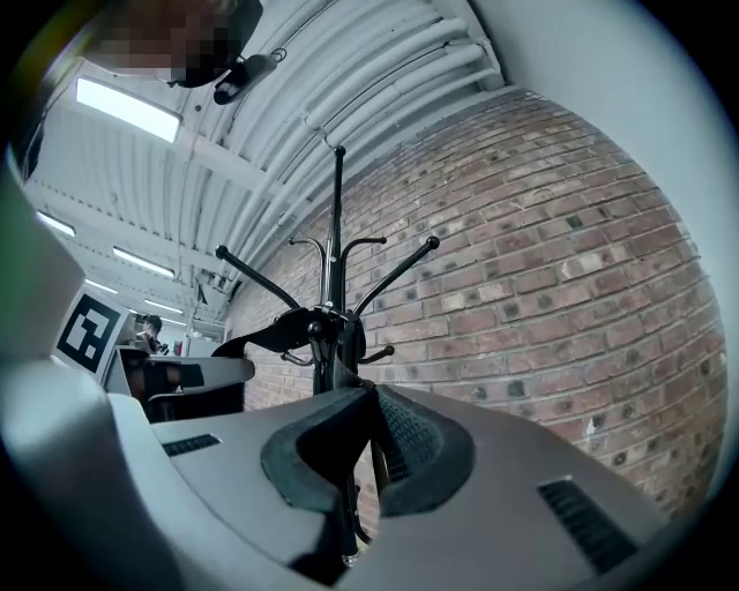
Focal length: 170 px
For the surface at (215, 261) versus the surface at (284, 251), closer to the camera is the surface at (284, 251).
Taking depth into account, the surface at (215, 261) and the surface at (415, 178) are 3.23 m apart.
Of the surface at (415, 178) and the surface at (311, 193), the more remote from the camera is the surface at (311, 193).
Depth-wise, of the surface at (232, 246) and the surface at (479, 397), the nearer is the surface at (479, 397).
